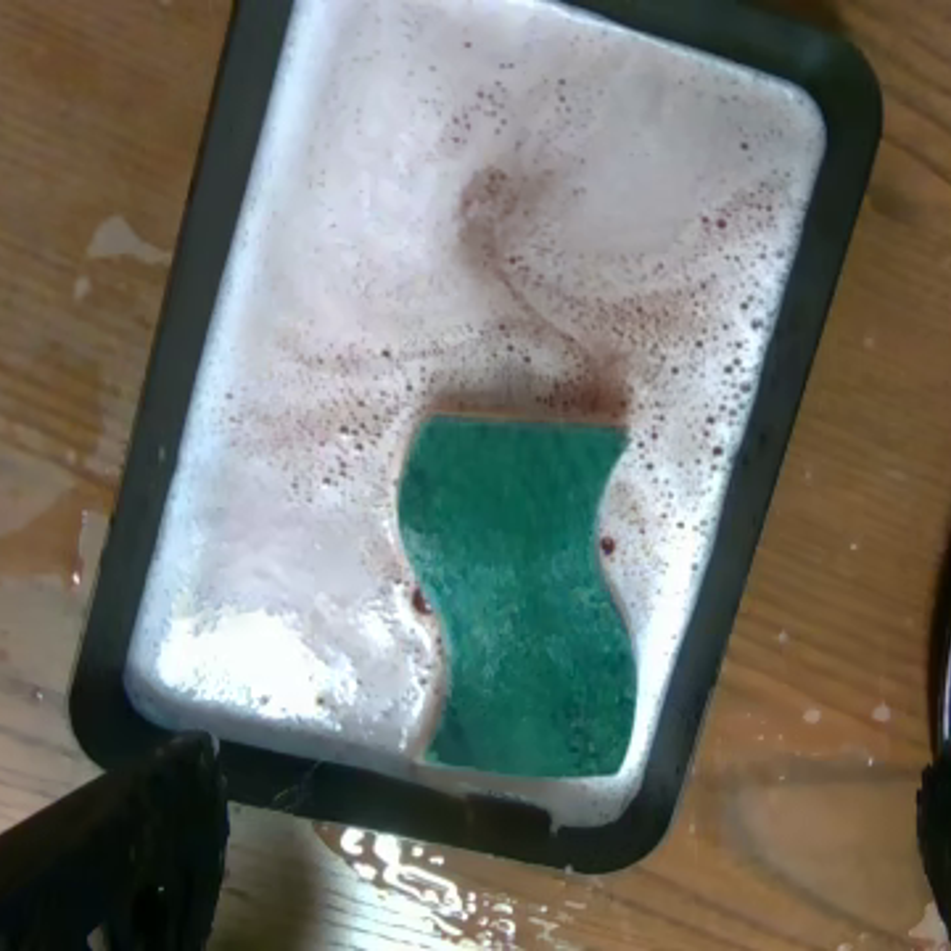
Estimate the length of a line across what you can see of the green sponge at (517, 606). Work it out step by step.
Actual size ≈ 11.7 cm
Endpoints: (509, 420), (526, 774)
Size in the image = sqrt((526 - 509)^2 + (774 - 420)^2) = 354 px
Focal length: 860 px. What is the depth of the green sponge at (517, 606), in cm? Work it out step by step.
Distance = focal length * actual size / size in the image = 860 * 11.7 / 354 = 28.4 cm
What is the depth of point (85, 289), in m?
0.268
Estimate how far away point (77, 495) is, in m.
0.276
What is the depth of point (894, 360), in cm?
30.5
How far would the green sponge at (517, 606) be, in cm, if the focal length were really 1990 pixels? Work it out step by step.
Distance = focal length * actual size / size in the image = 1990 * 11.7 / 354 = 65.8 cm
